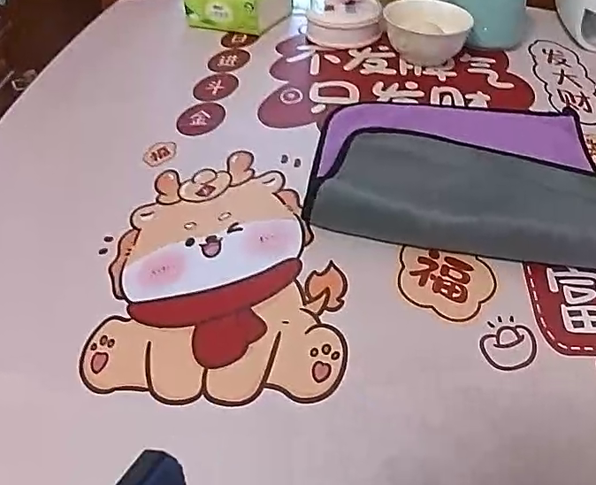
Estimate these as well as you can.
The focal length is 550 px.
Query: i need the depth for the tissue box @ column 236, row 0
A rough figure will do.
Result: Approx. 28 inches.
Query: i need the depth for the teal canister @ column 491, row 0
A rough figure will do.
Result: Approx. 25 inches.
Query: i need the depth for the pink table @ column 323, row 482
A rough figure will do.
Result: Approx. 13 inches.
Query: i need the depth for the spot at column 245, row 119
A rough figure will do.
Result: Approx. 24 inches.
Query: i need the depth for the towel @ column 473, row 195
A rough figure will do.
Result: Approx. 19 inches.
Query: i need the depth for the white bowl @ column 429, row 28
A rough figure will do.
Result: Approx. 26 inches.
